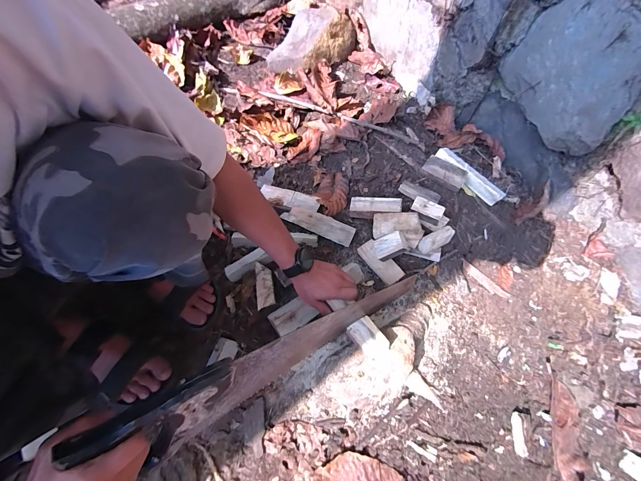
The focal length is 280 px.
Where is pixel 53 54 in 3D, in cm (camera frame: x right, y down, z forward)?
(-16.0, -11.2, 17.0)

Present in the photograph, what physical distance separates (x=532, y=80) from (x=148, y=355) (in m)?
0.950

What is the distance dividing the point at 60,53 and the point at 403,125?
778 millimetres

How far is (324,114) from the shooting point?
79.7cm

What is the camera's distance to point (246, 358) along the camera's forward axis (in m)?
0.364

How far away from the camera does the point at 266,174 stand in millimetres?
727

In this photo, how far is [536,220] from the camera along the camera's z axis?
2.113ft

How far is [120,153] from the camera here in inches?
7.99

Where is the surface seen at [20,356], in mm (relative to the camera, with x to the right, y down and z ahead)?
(-367, 142, 346)

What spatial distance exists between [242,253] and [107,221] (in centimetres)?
42.8

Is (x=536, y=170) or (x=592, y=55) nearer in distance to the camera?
(x=592, y=55)

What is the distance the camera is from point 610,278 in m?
0.568

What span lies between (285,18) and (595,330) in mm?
1249

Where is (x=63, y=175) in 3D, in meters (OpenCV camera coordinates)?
(-0.170, -0.043, 0.188)

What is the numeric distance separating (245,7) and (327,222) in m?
0.899

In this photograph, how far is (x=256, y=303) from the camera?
57.2cm

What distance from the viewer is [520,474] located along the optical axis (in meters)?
0.474

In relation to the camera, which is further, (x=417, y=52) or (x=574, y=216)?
(x=417, y=52)

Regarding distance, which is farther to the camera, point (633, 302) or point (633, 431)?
point (633, 302)

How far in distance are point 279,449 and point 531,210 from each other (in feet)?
2.333

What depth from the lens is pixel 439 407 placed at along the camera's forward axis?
19.84 inches

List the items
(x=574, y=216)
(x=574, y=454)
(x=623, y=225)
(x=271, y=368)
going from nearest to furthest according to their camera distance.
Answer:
(x=271, y=368), (x=574, y=454), (x=623, y=225), (x=574, y=216)

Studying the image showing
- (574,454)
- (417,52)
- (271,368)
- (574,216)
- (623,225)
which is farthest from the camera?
(417,52)
